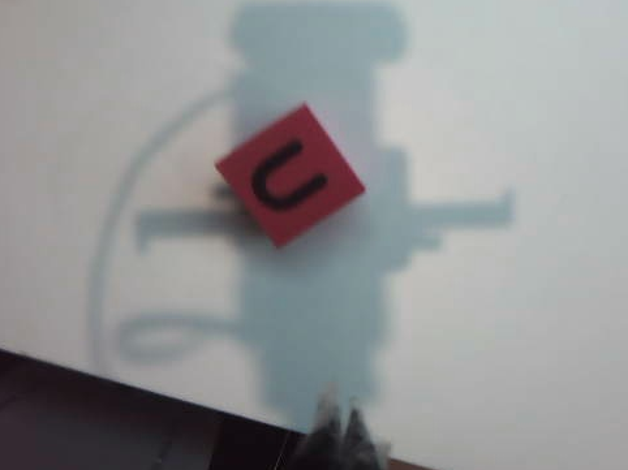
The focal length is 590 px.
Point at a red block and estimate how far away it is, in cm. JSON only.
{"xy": [288, 173], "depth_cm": 27.4}
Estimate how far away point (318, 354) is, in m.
0.334
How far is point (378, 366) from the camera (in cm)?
33.8
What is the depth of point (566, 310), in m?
0.349
